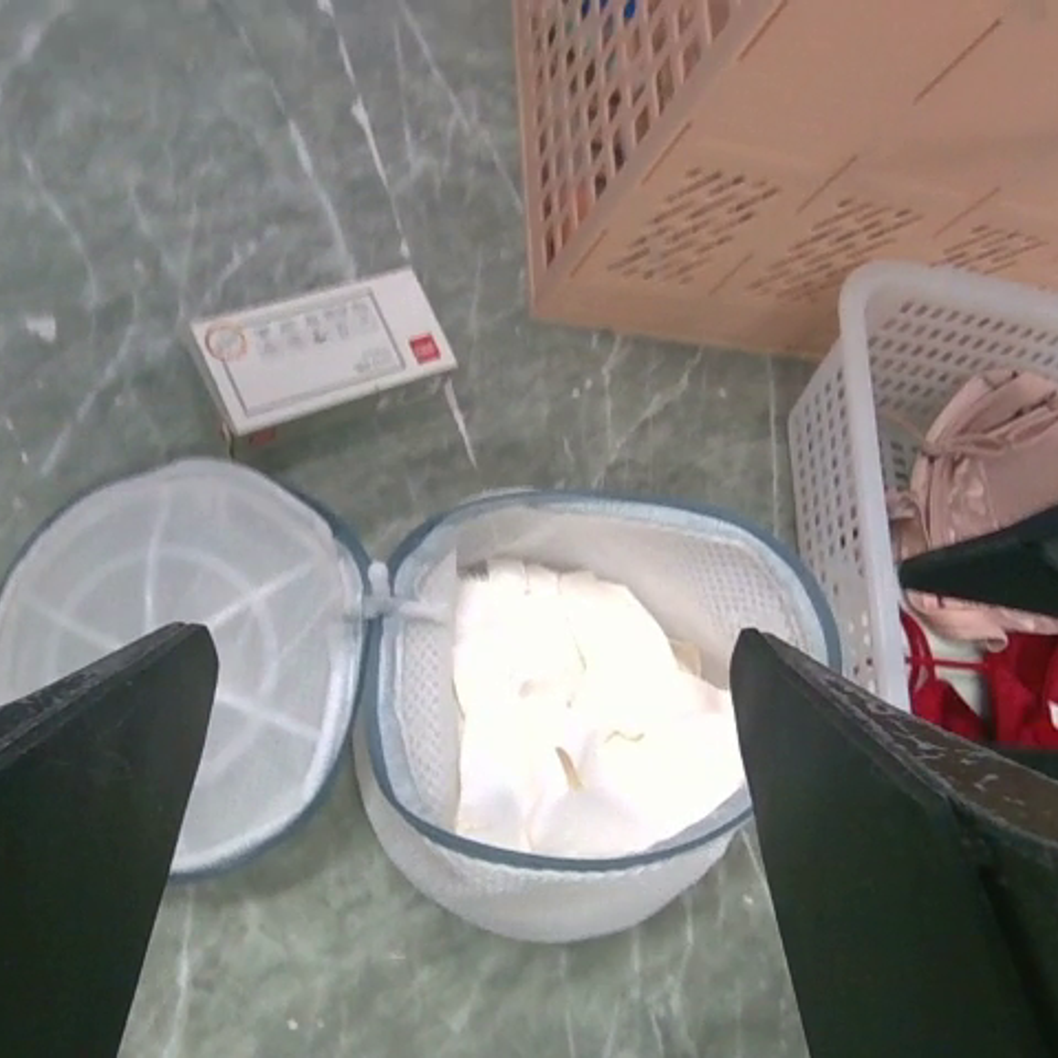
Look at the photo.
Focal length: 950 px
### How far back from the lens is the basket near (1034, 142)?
39.2 cm.

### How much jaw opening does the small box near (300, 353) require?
5.3 cm.

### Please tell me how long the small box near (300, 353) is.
11.0 cm.

